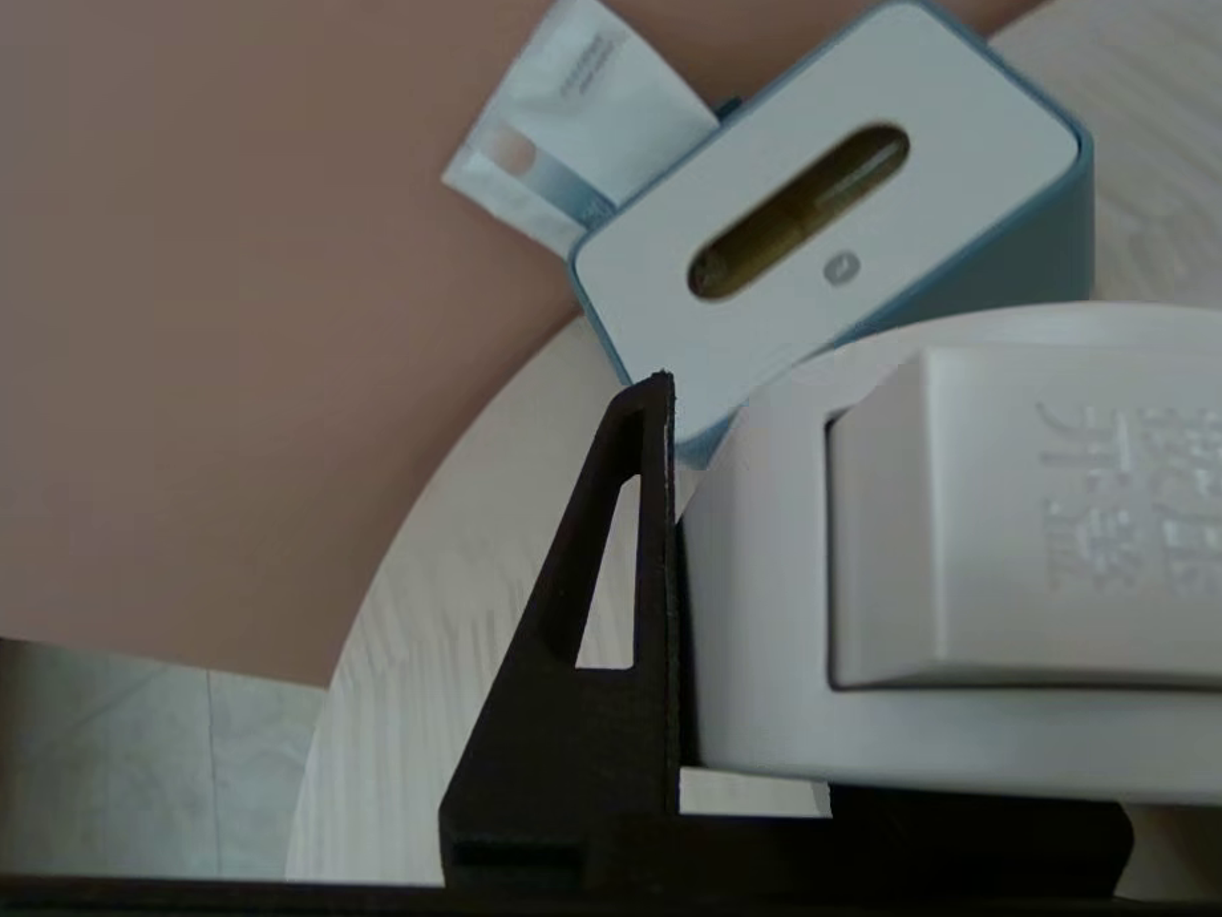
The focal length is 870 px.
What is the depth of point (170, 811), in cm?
164.8
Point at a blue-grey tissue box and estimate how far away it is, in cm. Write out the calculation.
Position in the image: (837, 226)
Endpoints: (593, 324), (1066, 114)
Apparent size = √((1066 − 593)² + (324 − 114)²) = 518 px
Real size ≈ 18.0 cm
Depth = focal length × real size / apparent size = 870 × 18.0 / 518 = 30.2 cm
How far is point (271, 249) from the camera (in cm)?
38.4
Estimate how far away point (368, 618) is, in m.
0.47
